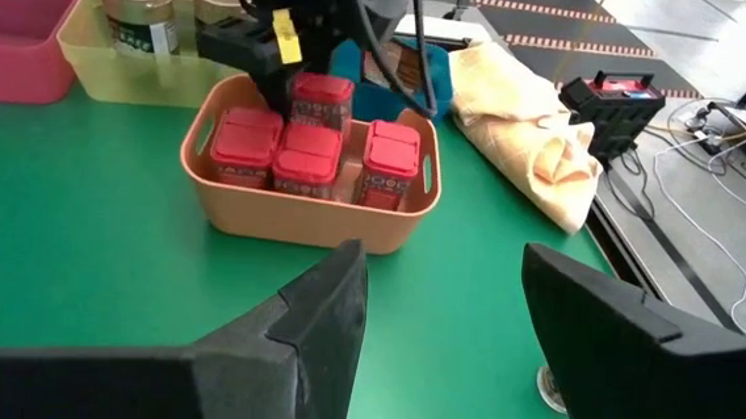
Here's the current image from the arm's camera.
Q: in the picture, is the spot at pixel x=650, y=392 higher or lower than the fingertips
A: Lower
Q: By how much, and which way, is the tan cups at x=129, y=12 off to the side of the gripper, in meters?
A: Left 0.266 meters
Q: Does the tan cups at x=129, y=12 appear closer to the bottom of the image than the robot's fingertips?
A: No
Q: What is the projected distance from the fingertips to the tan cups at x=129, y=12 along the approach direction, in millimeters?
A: 313 millimeters
